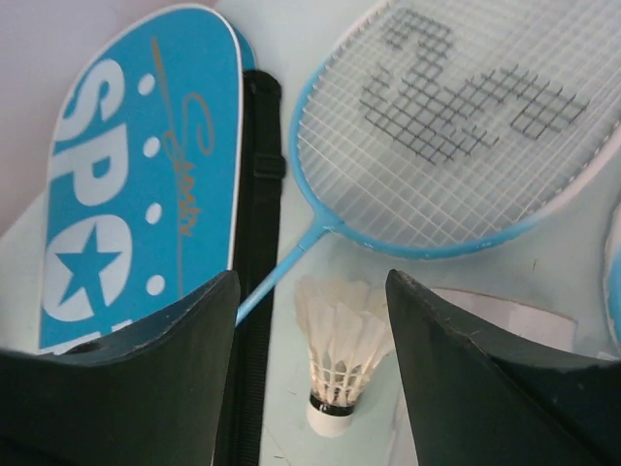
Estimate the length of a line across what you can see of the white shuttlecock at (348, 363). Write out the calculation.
Actual size ≈ 7.1 cm
Edges: (339, 279), (353, 410)
Size in pixels = sqrt((353 - 339)^2 + (410 - 279)^2) = 132 px
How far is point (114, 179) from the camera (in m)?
0.345
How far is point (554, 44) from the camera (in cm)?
23.1
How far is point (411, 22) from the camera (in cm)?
27.5
